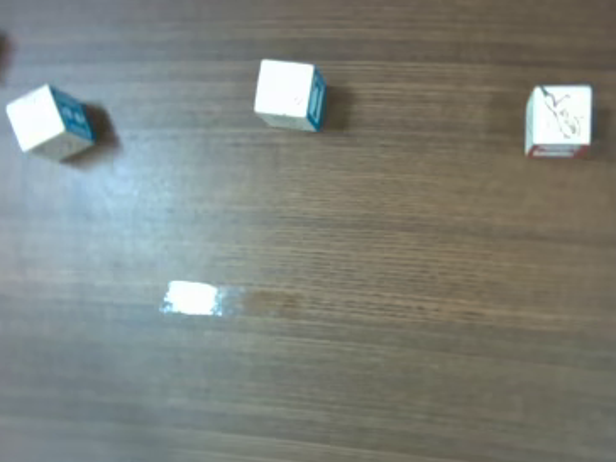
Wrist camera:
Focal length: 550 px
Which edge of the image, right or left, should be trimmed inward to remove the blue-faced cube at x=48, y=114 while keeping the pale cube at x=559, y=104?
Left
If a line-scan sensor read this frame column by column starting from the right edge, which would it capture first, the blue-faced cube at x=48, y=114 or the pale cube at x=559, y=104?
The pale cube
